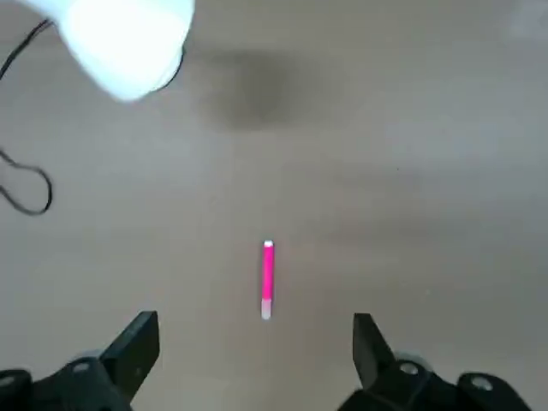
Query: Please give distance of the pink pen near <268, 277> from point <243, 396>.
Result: 22.8 cm
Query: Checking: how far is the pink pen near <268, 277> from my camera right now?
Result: 54.9 cm
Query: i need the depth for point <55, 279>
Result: 55.4 cm
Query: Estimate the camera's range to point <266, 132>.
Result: 52.3 cm
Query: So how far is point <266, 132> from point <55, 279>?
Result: 43.1 cm
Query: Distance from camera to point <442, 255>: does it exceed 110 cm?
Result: no
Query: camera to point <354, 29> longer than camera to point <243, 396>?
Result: no
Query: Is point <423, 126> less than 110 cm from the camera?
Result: yes
